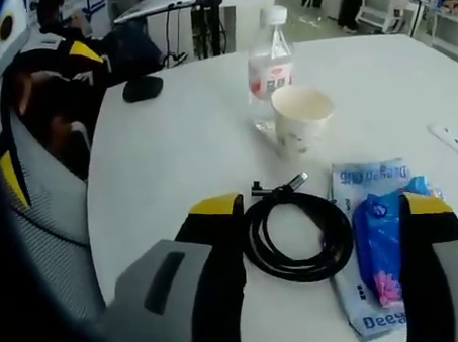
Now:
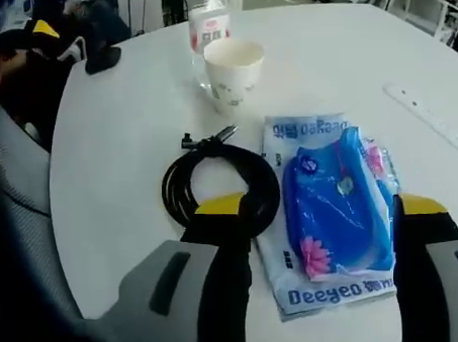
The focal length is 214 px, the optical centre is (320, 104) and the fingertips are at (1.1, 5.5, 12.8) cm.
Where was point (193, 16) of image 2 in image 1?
[256, 62]
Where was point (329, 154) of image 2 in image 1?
[395, 199]
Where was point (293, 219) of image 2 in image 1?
[366, 257]
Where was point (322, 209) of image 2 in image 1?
[392, 248]
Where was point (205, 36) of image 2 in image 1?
[270, 83]
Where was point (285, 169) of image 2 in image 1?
[355, 213]
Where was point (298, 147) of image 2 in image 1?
[367, 193]
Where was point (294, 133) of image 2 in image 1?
[360, 179]
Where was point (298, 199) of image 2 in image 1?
[370, 240]
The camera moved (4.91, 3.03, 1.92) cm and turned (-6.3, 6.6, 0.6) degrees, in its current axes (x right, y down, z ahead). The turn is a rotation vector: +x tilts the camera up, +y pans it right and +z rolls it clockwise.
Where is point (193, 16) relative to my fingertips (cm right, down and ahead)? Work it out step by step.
Match in image 1: (256, 62)
Lens distortion: too large to triangulate
Depth ≈ 21.4 cm
Right of the camera ≈ -15.7 cm
Down from the camera ≈ -10.9 cm
Offset = (right, down, depth) - fingertips = (-15.7, -10.9, 21.4) - (1.1, 5.5, 12.8) = (-16.8, -16.4, 8.6) cm
If I closed now, would that point be between the fingertips? no
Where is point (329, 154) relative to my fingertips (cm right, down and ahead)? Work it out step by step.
Match in image 1: (395, 199)
Lens distortion: too large to triangulate
Depth ≈ 20.3 cm
Right of the camera ≈ 0.8 cm
Down from the camera ≈ 4.9 cm
Offset = (right, down, depth) - fingertips = (0.8, 4.9, 20.3) - (1.1, 5.5, 12.8) = (-0.3, -0.6, 7.5) cm
If I closed now, would that point be between the fingertips? no
